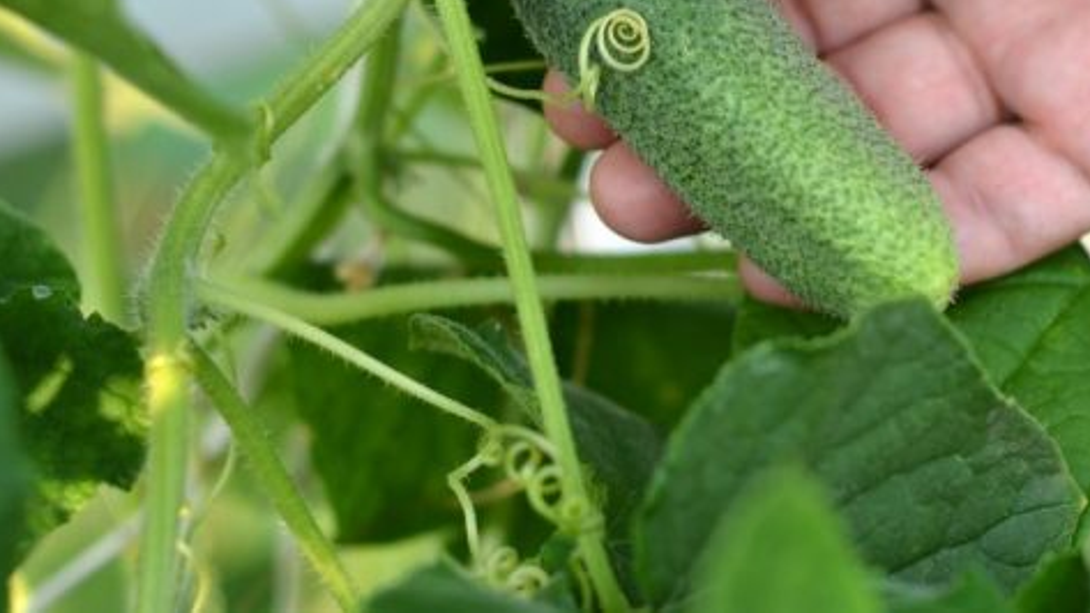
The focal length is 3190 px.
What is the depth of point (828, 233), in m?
0.525
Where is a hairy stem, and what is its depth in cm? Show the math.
Position in the image: (468, 293)
Endpoints: (201, 298), (736, 284)
Apparent size = sqrt((736 - 201)^2 + (298 - 284)^2) = 535 px
Real size ≈ 9.9 cm
Distance from the camera = focal length * real size / apparent size = 3190 * 9.9 / 535 = 59.0 cm
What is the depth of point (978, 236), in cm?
61.2
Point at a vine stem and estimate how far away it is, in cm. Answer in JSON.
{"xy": [475, 95], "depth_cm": 50.1}
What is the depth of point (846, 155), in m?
0.529
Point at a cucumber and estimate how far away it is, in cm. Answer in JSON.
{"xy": [720, 84], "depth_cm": 52.6}
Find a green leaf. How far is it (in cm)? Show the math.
Position in the image: (867, 455)
Endpoints: (669, 445), (1065, 468)
Apparent size = sqrt((1065 - 669)^2 + (468 - 445)^2) = 397 px
Real size ≈ 5.9 cm
Distance from the camera = focal length * real size / apparent size = 3190 * 5.9 / 397 = 47.4 cm
